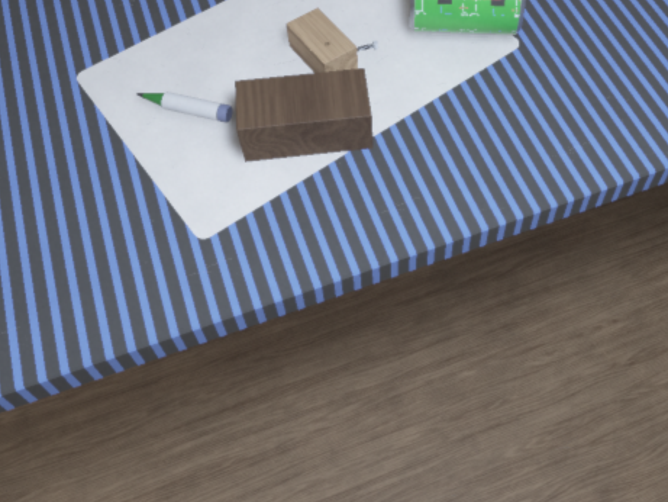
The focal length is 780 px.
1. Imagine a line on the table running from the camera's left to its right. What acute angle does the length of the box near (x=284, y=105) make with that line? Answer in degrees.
5
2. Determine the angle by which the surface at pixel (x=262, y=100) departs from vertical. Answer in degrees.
90
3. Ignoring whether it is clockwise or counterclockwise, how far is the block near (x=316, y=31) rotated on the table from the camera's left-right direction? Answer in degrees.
55
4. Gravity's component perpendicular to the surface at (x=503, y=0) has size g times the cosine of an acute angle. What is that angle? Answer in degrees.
55
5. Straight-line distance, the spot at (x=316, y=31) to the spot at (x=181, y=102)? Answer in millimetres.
144
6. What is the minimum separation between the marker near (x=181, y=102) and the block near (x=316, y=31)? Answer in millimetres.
89
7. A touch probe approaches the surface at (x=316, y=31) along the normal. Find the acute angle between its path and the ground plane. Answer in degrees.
90
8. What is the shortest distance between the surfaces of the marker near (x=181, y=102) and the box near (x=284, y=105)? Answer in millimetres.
9
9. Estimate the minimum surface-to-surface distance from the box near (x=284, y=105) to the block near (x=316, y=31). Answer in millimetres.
24
